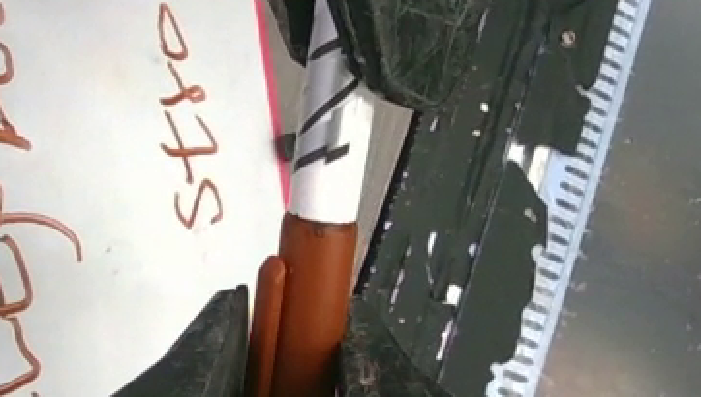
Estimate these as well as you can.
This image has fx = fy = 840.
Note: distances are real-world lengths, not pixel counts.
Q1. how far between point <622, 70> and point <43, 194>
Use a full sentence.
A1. The distance of point <622, 70> from point <43, 194> is about 40.0 centimeters.

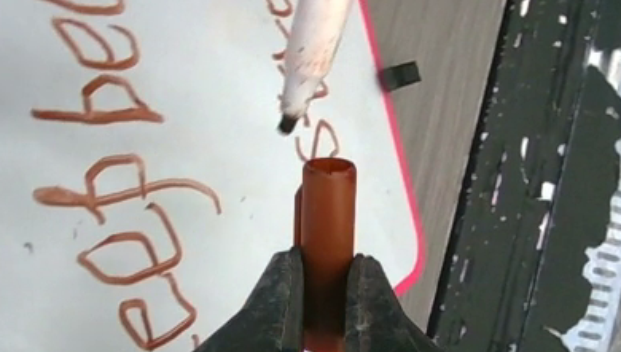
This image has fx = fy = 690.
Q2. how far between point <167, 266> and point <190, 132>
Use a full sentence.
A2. The distance of point <167, 266> from point <190, 132> is about 5.4 centimeters.

